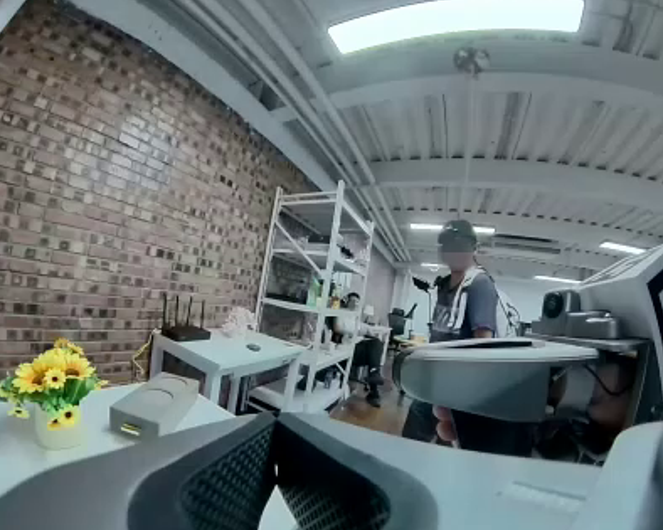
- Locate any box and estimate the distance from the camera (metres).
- <155, 409>, 0.38 m
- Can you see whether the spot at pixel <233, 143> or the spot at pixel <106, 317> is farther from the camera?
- It's the spot at pixel <233, 143>.
